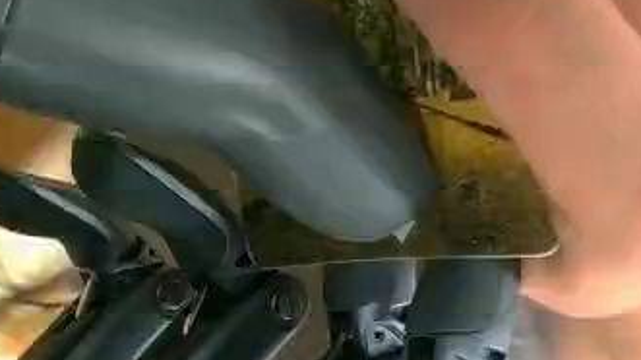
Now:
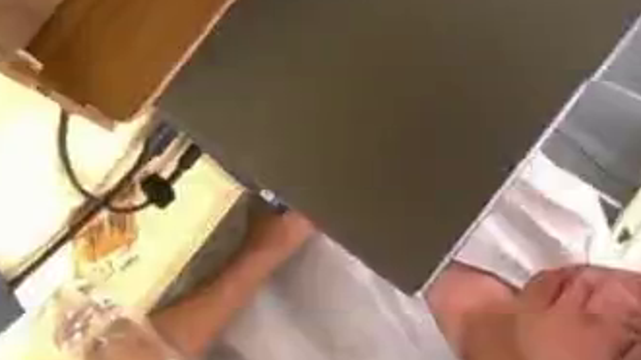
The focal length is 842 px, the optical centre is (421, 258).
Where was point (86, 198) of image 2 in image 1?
[11, 290]
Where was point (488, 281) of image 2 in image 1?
out of view
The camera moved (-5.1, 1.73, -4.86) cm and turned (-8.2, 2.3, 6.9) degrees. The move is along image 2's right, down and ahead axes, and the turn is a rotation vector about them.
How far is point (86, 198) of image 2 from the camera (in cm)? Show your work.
Same point in image 1: (11, 290)
Lens distortion: small
Without the rotation = (11, 290) rotated by (8.2, -2.3, -6.9) degrees = (-32, 221)
Disparity in x = -32 - 86 = -118 px
Pixels from centre = -32 - 421 = -453 px
Depth = (focal length × move right - pixels from centre × move ahead) / disparity = (842 × (-5.1) - (-453) × (-4.86)) / (-118) = (-4294.2 - 2201.58) / (-118) = -6495.78 / (-118) = 55.0 cm
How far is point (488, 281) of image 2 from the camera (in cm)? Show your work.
Same point in image 1: out of view, so can't triangulate
Depth ≈ 77.7 cm
